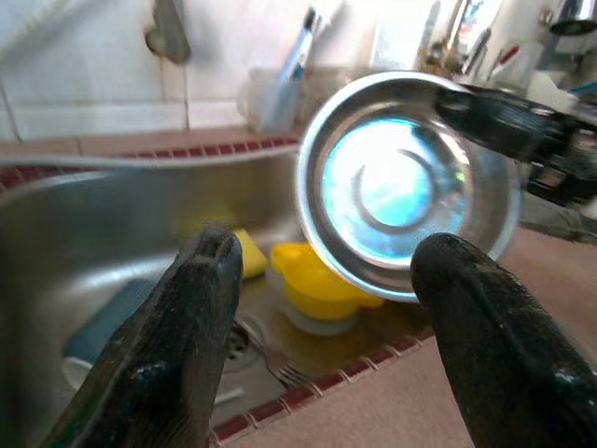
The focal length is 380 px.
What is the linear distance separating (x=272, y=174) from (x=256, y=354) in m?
0.228

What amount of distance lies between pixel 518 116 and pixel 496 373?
194 mm

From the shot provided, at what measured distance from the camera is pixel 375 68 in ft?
1.803

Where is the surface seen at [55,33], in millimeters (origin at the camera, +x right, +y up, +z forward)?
(-249, 192, 382)

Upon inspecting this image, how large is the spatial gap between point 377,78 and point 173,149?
0.957 ft

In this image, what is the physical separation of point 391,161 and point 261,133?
28.6cm

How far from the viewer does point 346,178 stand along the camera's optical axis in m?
0.255

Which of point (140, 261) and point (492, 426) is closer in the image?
point (492, 426)

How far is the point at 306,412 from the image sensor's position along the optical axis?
7.62 inches

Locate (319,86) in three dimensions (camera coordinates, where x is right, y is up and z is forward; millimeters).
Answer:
(25, 175, 485)

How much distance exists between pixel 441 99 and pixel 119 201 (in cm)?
34.2

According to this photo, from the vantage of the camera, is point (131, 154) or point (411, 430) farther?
point (131, 154)

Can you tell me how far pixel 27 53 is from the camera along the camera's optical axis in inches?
14.89

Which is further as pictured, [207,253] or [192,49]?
[192,49]

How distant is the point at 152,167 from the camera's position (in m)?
0.415

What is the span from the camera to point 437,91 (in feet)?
0.798

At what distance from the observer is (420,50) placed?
1.727 feet

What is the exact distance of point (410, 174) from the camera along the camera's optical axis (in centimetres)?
26.3

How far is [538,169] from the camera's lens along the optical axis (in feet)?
0.717

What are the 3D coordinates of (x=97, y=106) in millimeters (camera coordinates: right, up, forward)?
(-236, 134, 436)

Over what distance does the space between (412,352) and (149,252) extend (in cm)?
34.8

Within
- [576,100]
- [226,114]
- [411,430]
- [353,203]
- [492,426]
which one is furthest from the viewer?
[576,100]

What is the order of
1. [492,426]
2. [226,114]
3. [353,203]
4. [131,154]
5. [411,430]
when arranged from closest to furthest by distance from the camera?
[492,426] → [411,430] → [353,203] → [131,154] → [226,114]
